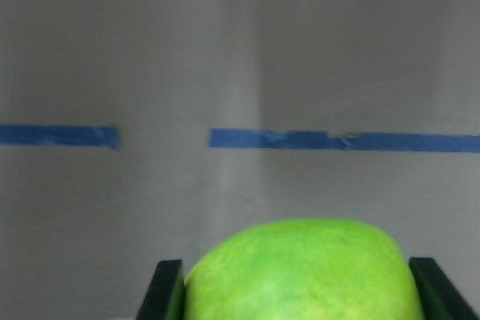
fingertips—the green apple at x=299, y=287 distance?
Approximately 2.2 cm
